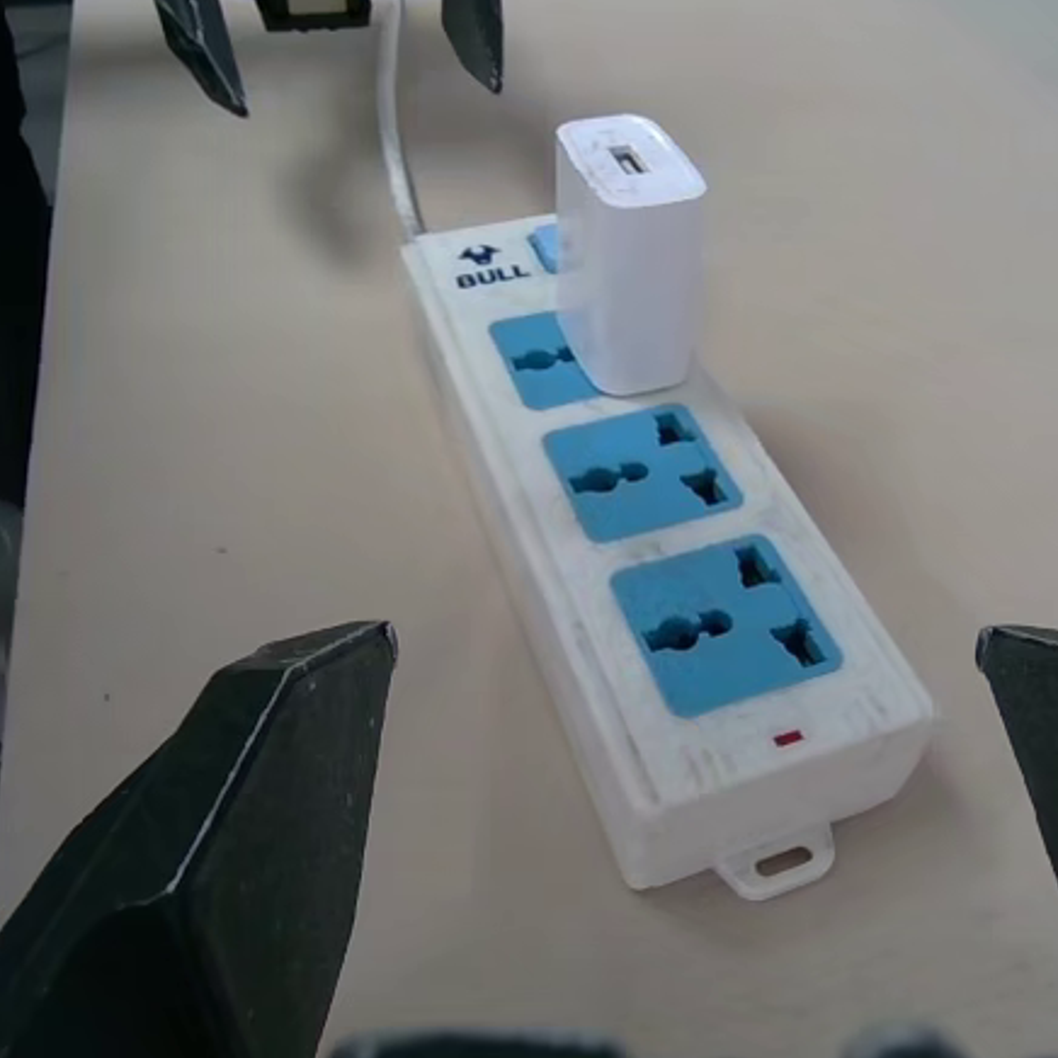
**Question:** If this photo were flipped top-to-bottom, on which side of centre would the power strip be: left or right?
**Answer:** right

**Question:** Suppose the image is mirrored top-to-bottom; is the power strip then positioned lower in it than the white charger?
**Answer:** no

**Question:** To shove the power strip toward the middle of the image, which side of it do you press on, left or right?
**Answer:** right

